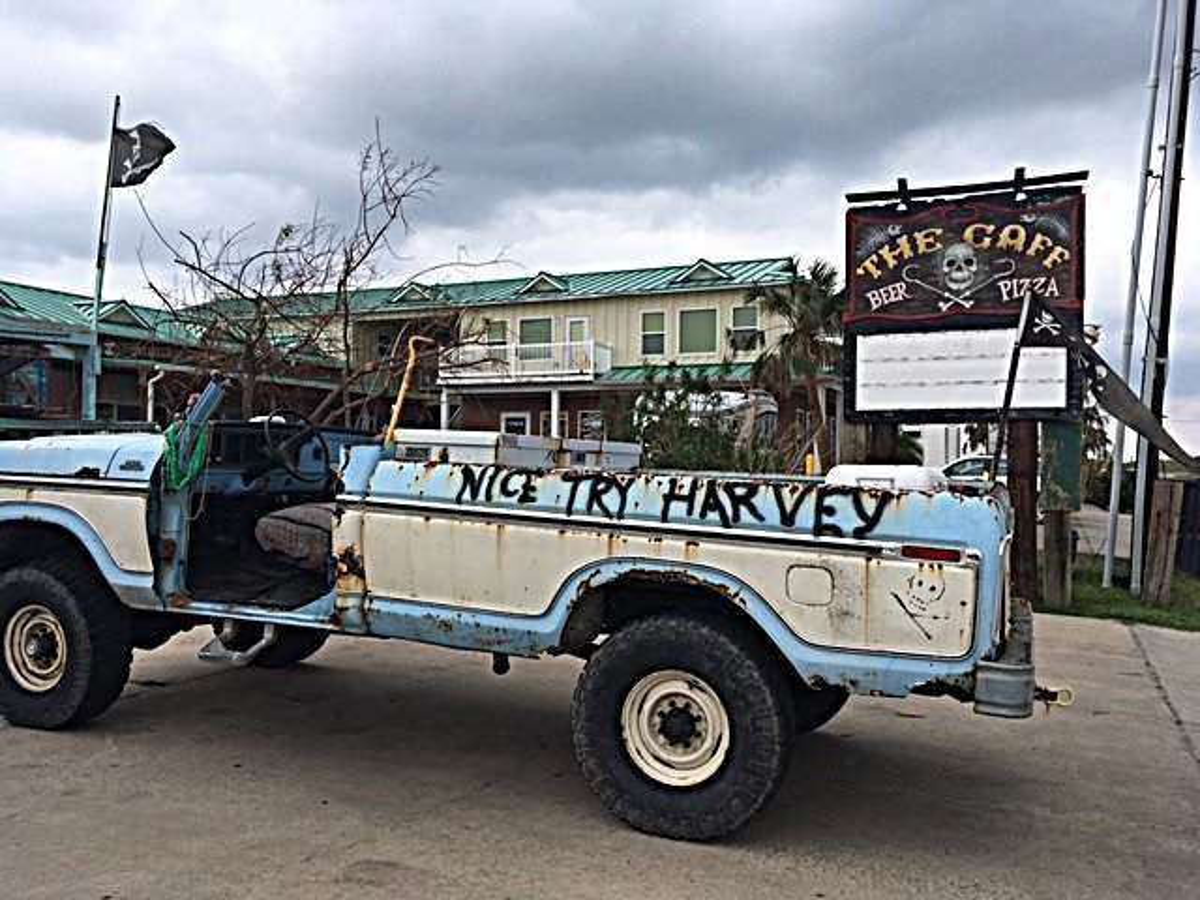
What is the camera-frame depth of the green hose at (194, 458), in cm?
550.4
